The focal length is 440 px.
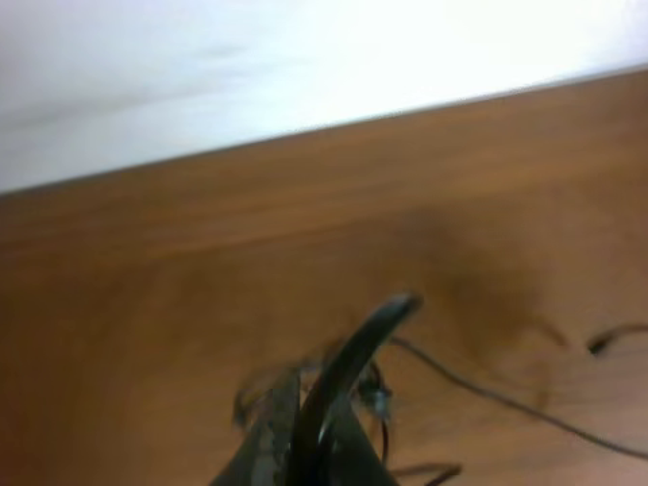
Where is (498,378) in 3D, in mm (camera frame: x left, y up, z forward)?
(-200, -156, 504)

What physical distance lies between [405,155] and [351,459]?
590 millimetres

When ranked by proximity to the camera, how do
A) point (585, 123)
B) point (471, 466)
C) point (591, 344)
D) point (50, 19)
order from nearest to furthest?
1. point (50, 19)
2. point (471, 466)
3. point (591, 344)
4. point (585, 123)

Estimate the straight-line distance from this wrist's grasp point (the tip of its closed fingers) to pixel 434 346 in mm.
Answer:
456

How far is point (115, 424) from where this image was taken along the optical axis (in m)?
0.51

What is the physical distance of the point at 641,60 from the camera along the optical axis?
636 millimetres

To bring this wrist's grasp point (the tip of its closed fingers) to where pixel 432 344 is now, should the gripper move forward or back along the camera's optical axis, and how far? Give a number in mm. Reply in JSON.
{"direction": "forward", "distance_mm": 427}

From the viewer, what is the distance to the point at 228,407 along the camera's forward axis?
0.51 meters

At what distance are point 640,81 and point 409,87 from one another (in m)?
0.35

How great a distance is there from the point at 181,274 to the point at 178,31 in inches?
11.53

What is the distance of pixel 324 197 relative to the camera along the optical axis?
0.60 meters

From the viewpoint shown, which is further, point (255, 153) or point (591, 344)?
point (255, 153)

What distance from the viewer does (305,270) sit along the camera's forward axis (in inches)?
22.32

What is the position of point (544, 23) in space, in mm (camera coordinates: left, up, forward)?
(-268, 267, 533)

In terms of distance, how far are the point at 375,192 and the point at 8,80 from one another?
1.465 feet

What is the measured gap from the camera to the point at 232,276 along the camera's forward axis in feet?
1.87

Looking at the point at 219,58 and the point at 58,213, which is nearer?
the point at 219,58

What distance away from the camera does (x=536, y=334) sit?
519 mm

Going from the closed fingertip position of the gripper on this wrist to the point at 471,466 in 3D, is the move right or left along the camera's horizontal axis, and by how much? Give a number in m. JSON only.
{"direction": "right", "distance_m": 0.162}

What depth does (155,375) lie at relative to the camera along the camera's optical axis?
53.1 cm

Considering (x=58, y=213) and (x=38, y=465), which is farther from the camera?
(x=58, y=213)

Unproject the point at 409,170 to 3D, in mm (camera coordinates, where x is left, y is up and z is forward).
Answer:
(-118, 100, 610)

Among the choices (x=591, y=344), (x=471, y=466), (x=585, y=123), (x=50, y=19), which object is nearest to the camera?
(x=50, y=19)

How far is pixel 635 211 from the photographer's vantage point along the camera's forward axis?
0.57 metres

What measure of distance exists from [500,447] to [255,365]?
11.37 inches

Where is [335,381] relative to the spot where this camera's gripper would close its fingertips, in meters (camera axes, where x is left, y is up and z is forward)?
(-0.005, 0.008, -0.014)

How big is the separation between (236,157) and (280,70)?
0.16 metres
